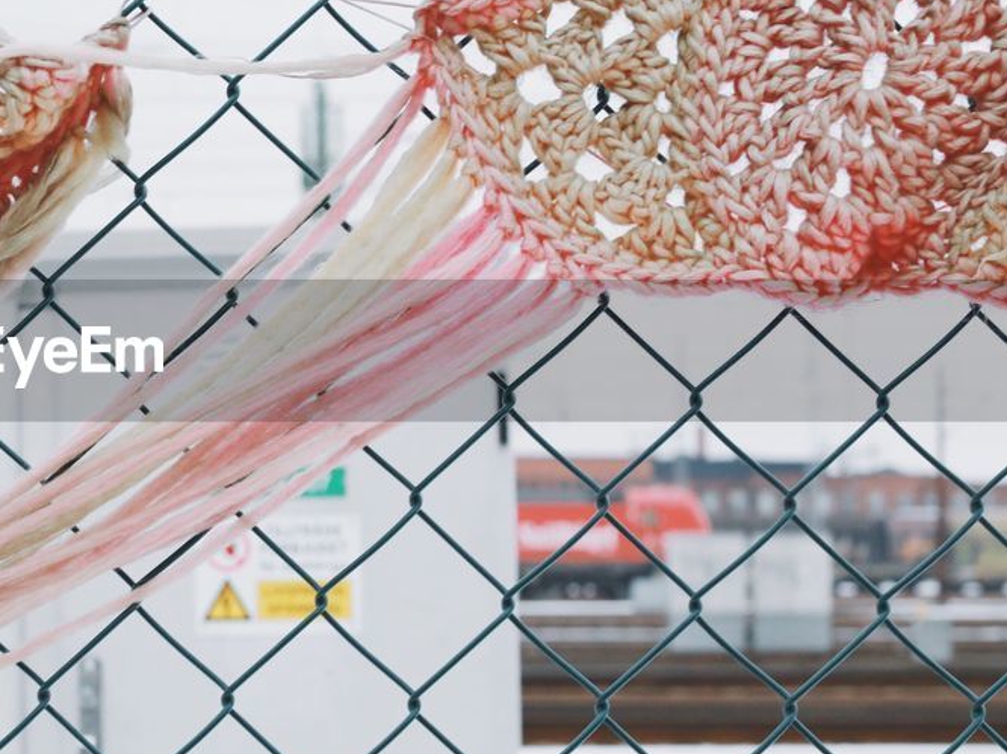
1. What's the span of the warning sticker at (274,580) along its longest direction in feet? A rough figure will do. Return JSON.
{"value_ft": 1}
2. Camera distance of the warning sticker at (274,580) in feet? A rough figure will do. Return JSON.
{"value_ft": 13}
